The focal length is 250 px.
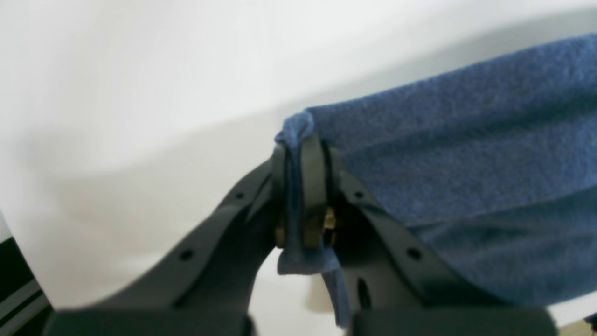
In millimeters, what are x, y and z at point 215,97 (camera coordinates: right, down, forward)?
(-67, -56, 194)

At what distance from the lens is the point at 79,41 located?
0.669 ft

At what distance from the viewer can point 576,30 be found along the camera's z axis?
0.447 feet

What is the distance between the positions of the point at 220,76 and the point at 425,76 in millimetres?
142

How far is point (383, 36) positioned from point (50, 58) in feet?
0.898

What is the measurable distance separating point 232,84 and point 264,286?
182 mm

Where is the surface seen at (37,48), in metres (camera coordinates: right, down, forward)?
(-0.230, -0.106, 0.213)

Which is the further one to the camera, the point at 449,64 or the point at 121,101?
the point at 121,101

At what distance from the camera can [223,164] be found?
0.692ft

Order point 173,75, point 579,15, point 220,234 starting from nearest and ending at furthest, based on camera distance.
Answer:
point 220,234 → point 579,15 → point 173,75

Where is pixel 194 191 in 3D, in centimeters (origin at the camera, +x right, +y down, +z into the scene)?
(-9.7, 1.8, 22.5)

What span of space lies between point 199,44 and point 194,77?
2.4cm

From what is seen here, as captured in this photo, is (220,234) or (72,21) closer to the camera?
(220,234)

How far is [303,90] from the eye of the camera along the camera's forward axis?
17.9 cm

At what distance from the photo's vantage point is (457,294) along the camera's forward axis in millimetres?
52

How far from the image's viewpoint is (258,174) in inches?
3.76

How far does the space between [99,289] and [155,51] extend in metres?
0.270

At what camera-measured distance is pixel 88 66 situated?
0.209 m

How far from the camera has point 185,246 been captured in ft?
0.211

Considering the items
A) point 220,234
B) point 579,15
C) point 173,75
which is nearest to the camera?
point 220,234

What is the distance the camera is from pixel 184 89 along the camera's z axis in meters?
0.197

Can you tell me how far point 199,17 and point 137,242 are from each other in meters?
0.219

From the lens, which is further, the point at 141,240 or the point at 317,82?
the point at 141,240
